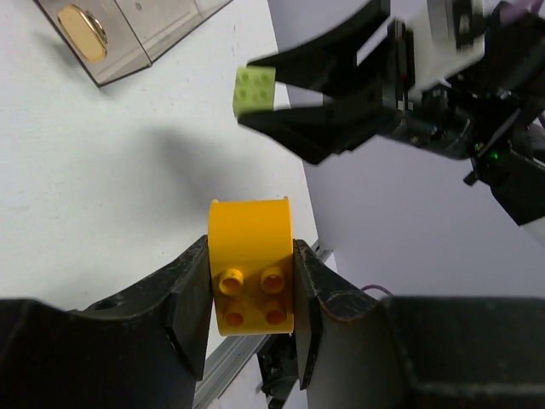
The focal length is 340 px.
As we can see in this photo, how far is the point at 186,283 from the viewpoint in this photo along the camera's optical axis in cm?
9.2

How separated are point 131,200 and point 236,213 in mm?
209

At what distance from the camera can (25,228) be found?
0.229 meters

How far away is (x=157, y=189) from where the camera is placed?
1.115 feet

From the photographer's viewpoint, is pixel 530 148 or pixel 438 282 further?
pixel 438 282

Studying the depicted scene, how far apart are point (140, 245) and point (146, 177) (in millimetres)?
68

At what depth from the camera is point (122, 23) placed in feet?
0.805

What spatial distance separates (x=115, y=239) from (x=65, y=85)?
0.132m

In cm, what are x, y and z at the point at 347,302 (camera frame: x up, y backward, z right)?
(-2.2, -7.6, 1.8)

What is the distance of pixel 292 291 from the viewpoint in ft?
0.428

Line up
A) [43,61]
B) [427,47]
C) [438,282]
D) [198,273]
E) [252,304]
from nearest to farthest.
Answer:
1. [198,273]
2. [252,304]
3. [427,47]
4. [43,61]
5. [438,282]

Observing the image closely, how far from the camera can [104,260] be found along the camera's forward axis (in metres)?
0.279

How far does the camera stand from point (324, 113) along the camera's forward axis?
243 mm

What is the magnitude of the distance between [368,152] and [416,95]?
1.542 ft

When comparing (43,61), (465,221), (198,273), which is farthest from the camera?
(465,221)

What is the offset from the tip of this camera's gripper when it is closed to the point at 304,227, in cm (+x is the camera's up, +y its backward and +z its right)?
(-2.2, -51.8, 8.2)

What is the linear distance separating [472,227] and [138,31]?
662 millimetres

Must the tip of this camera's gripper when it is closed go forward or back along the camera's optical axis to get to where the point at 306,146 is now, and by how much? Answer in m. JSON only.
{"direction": "forward", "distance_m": 0.132}

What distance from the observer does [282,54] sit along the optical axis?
0.278 metres

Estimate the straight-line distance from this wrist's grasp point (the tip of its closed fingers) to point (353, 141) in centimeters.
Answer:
14.7

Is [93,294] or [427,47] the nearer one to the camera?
[427,47]

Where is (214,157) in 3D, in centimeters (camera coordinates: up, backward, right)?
(6.5, -43.3, -6.7)

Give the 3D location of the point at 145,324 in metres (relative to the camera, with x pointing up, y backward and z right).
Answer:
(-0.022, -0.062, -0.022)

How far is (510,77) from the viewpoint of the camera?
24.4 cm

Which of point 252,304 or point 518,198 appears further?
point 518,198

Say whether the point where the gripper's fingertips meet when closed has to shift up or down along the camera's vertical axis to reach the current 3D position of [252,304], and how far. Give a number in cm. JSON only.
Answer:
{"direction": "down", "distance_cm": 2.2}

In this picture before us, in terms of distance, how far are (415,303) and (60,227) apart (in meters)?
0.276
